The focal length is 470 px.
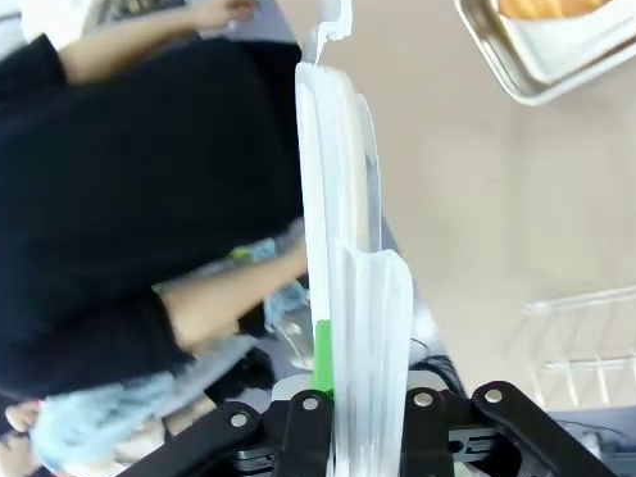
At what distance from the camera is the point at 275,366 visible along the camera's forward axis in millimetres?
2867

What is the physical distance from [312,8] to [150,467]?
1.811 ft

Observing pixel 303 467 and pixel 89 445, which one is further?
pixel 89 445

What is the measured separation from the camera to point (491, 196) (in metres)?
0.476

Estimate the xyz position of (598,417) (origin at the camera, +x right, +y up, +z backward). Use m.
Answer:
(1.040, -0.684, -1.429)

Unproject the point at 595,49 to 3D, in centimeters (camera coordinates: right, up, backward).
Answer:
(24.4, 16.5, -33.4)

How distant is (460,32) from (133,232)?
465 millimetres

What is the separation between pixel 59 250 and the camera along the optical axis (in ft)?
1.727

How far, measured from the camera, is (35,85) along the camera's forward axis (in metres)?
0.544

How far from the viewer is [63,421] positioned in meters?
1.351

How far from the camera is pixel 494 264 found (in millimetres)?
510

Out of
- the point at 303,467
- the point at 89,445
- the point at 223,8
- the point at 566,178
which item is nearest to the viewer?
the point at 303,467

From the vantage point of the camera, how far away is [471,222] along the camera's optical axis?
0.508m

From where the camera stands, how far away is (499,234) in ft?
1.602

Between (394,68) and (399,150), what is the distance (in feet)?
0.320

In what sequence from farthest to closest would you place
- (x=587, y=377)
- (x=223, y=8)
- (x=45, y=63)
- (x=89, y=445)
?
(x=89, y=445)
(x=223, y=8)
(x=45, y=63)
(x=587, y=377)

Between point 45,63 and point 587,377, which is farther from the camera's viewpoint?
point 45,63

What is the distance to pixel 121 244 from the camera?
22.58 inches

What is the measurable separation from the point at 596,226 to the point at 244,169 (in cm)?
47.6

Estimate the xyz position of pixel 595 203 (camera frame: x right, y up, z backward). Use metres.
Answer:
(0.270, 0.032, -0.395)

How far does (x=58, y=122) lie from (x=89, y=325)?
27.0cm

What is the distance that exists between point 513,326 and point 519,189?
179mm

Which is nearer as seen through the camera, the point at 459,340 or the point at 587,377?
the point at 587,377
